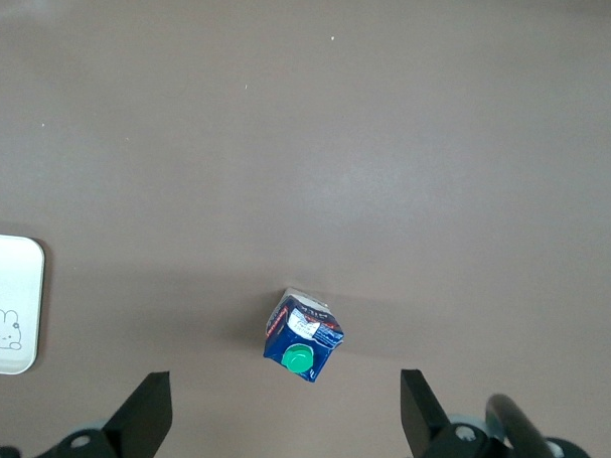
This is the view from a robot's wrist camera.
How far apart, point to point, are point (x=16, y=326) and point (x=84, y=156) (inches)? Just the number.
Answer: 11.5
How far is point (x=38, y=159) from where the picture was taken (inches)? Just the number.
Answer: 24.3
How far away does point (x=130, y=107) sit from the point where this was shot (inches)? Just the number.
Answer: 24.2
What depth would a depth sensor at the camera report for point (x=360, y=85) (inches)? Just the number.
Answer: 24.1
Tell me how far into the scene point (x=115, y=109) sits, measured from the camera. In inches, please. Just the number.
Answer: 24.2
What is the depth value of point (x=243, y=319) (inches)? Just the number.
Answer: 24.5
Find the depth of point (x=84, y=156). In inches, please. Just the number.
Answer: 24.3
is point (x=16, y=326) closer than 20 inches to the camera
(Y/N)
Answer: N
